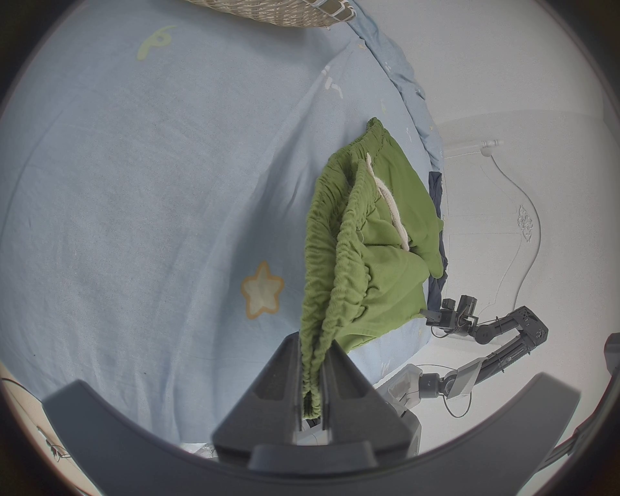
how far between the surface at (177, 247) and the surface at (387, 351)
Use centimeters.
36.2
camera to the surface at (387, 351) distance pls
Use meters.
0.277
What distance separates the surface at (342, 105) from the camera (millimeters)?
175
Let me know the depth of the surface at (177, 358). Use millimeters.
68
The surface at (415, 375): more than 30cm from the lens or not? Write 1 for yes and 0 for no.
1
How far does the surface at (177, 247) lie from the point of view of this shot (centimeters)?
7.4
